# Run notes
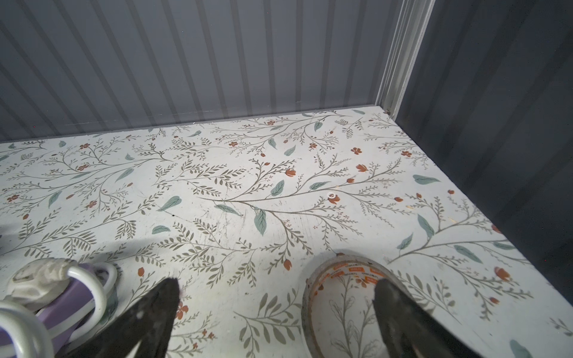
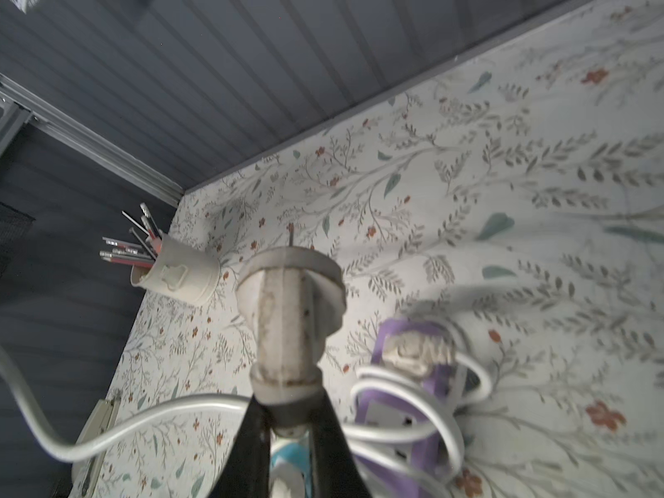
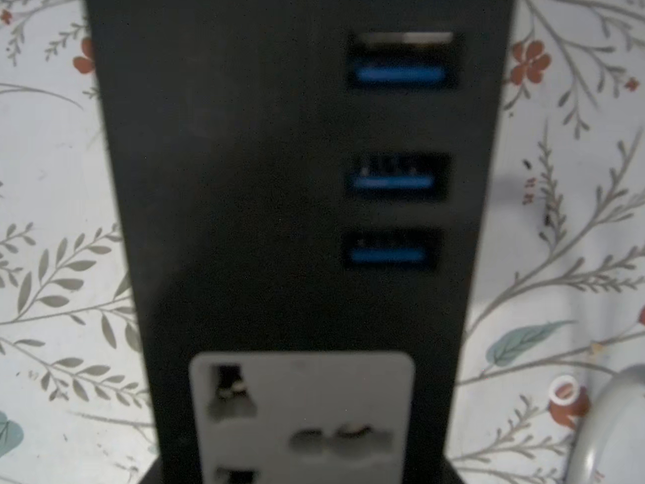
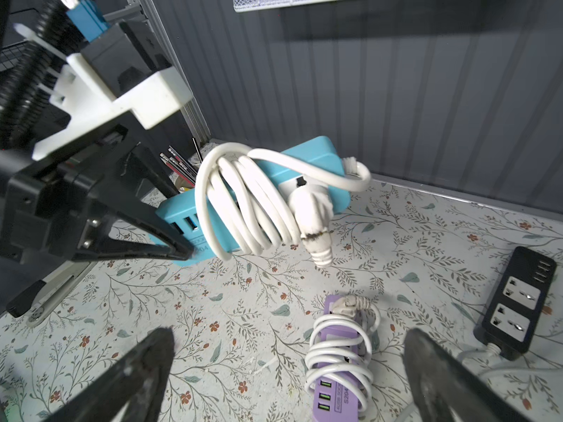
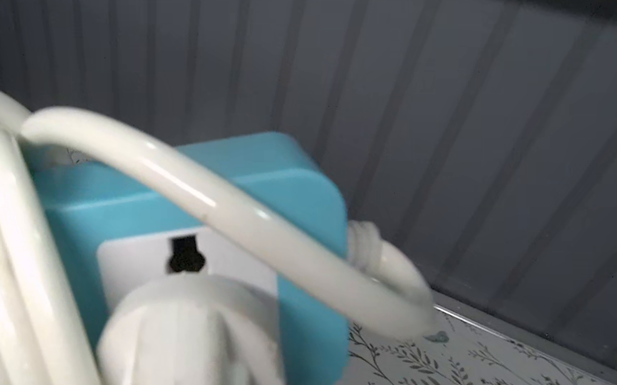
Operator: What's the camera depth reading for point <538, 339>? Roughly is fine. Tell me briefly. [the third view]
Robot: Roughly 12 centimeters from the viewpoint.
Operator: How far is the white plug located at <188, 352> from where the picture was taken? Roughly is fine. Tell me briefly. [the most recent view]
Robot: I'd say 7 centimeters.
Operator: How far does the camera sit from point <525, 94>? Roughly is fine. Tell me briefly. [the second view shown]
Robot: Estimated at 29 centimeters.
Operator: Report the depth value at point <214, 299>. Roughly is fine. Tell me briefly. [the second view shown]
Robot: Close to 46 centimeters.
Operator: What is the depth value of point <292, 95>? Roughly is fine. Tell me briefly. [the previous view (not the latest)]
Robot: Its depth is about 59 centimeters.
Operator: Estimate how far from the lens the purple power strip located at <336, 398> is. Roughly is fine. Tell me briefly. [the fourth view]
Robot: Looks like 27 centimeters.
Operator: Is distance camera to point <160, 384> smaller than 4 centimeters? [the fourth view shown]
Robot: no
